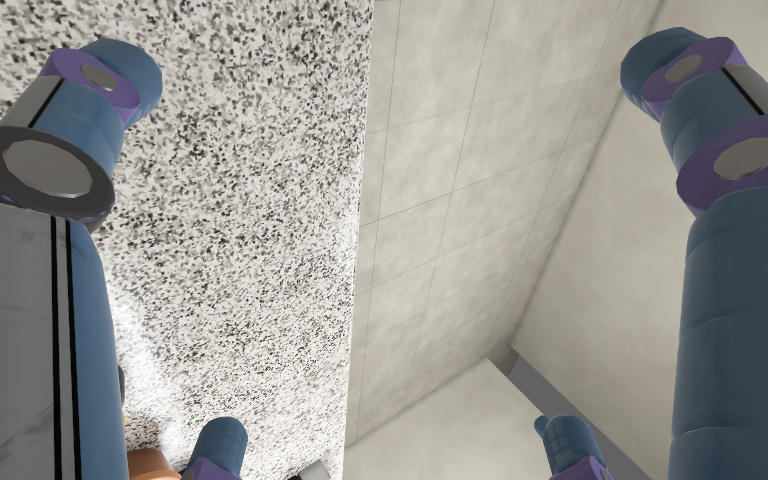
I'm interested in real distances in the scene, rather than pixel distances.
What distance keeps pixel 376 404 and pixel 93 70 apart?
3360 mm

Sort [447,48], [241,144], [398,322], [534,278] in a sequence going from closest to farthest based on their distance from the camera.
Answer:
1. [241,144]
2. [447,48]
3. [398,322]
4. [534,278]

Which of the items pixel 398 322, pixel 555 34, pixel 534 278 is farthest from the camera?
pixel 534 278

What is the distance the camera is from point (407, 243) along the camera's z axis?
7.446 ft

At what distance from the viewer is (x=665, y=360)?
9.951ft

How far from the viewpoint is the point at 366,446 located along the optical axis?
3372mm

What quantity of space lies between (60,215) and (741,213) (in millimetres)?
105

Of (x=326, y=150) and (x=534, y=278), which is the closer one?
(x=326, y=150)

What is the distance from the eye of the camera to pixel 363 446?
3.370m

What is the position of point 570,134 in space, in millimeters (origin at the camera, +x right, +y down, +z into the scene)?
(1086, -614, 2627)

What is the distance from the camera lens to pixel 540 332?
3.909m

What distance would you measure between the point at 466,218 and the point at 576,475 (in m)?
2.340

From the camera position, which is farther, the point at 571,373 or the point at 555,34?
the point at 571,373

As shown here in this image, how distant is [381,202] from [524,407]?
8.620 ft

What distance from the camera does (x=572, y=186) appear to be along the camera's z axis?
3072mm

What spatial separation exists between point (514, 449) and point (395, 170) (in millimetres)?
2633

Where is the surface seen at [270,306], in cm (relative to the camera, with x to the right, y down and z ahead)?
(-13.1, 7.7, 52.2)

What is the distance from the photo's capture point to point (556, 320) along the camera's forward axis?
146.12 inches

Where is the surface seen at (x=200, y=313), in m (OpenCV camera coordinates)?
(-0.188, 0.075, 0.463)

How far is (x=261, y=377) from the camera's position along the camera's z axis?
0.593 metres

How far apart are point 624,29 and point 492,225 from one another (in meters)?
1.218

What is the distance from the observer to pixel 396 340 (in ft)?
9.288

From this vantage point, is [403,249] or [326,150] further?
[403,249]
